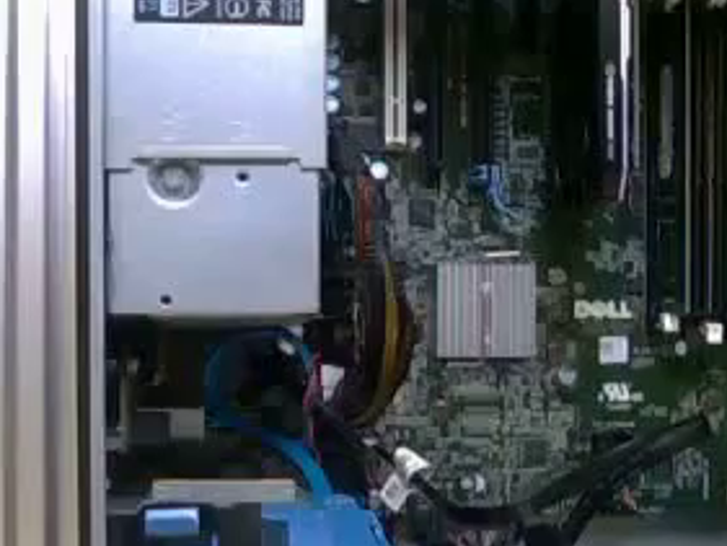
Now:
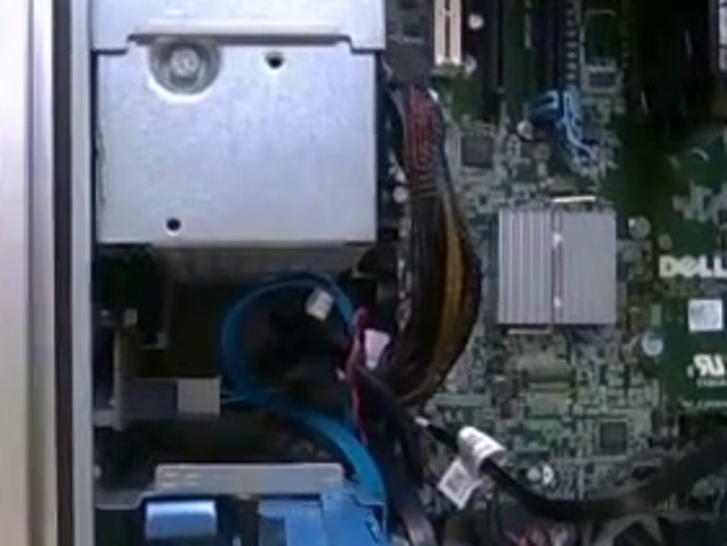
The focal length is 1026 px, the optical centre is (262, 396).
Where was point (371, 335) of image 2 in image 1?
[327, 369]
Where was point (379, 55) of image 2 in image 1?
[322, 171]
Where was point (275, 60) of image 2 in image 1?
[243, 176]
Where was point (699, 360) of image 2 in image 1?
[608, 388]
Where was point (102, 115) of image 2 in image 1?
[112, 218]
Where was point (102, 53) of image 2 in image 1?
[112, 171]
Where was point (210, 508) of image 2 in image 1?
[194, 513]
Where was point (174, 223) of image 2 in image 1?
[167, 299]
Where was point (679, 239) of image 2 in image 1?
[591, 286]
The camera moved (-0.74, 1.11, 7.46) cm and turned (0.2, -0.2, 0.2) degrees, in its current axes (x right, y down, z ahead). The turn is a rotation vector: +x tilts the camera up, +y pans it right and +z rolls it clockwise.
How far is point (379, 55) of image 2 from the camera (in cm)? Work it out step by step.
Same point in image 1: (322, 171)
Lens distortion: small
Without the rotation = (322, 171) rotated by (-0.2, 0.2, -0.2) degrees = (325, 174)
Shift in y = 174 − 55 = 119 px
Pixels from centre = 174 − 396 = -222 px
Depth = (focal length × move down − pixels from centre × move ahead) ÷ shift = (1026 × 1.11 − (-222) × 7.46) ÷ 119 = (1138.86 − (-1656.12)) ÷ 119 = 2794.98 ÷ 119 = 23.5 cm
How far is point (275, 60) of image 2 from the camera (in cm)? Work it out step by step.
Same point in image 1: (243, 176)
Lens distortion: small
Without the rotation = (243, 176) rotated by (-0.2, 0.2, -0.2) degrees = (246, 180)
Shift in y = 180 − 60 = 120 px
Pixels from centre = 180 − 396 = -216 px
Depth = (focal length × move down − pixels from centre × move ahead) ÷ shift = (1026 × 1.11 − (-216) × 7.46) ÷ 120 = (1138.86 − (-1611.36)) ÷ 120 = 2750.22 ÷ 120 = 22.9 cm
